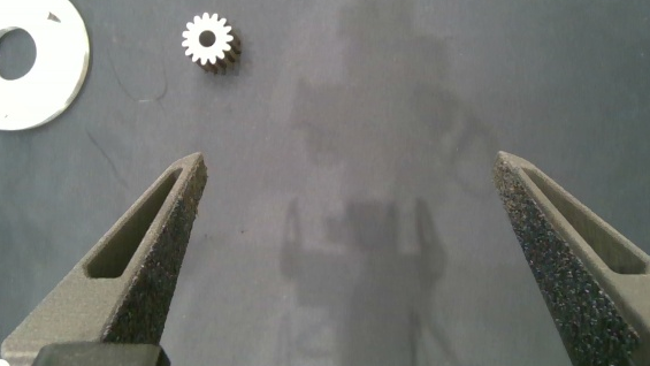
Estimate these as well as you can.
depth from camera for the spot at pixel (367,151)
about 12.2 inches
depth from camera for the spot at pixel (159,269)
about 3.5 inches
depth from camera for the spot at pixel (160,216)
about 3.7 inches
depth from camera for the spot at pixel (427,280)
about 11.9 inches
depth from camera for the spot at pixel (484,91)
about 12.0 inches
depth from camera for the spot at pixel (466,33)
about 12.1 inches
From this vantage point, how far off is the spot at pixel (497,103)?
about 11.9 inches
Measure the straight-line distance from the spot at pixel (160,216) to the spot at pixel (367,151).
about 9.1 inches
